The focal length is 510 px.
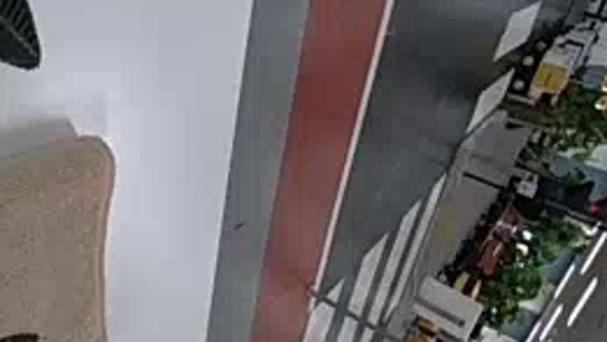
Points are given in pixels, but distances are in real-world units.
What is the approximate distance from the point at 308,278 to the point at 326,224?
433 millimetres

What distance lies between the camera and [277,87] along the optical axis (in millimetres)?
2181

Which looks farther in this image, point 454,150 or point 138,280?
point 454,150

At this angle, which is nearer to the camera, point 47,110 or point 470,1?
point 47,110

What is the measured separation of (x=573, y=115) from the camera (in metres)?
8.51

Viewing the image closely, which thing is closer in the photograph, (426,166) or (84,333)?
(84,333)

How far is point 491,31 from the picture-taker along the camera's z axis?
18.497 ft

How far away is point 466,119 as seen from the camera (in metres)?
6.44

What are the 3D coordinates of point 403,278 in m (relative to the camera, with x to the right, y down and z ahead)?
(1.321, 1.444, 6.894)

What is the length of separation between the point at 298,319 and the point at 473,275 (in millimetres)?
7091

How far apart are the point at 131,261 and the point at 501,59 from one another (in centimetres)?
712.2

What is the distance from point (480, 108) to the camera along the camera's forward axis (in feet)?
22.84

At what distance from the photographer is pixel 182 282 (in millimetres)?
525

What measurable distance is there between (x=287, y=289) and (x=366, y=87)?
137.4 centimetres

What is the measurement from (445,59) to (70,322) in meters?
4.45

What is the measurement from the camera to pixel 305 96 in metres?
2.44

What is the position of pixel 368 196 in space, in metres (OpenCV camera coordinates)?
(0.503, 0.208, 4.085)

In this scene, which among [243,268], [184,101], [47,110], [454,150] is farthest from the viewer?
[454,150]

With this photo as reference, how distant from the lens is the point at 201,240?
1.715ft

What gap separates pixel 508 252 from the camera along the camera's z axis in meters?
11.86

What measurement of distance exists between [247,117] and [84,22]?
1751 mm

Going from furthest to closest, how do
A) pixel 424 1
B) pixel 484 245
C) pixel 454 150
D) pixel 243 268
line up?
pixel 484 245, pixel 454 150, pixel 424 1, pixel 243 268

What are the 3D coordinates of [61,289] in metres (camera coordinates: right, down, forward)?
(-0.184, 0.090, 0.360)
